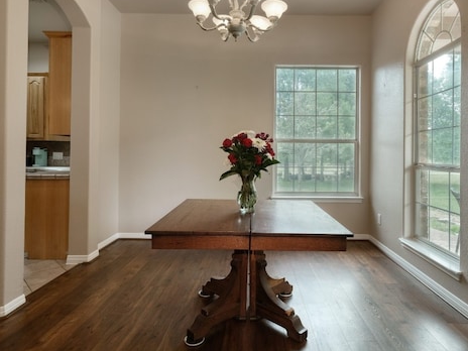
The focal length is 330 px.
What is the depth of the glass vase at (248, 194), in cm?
234.6
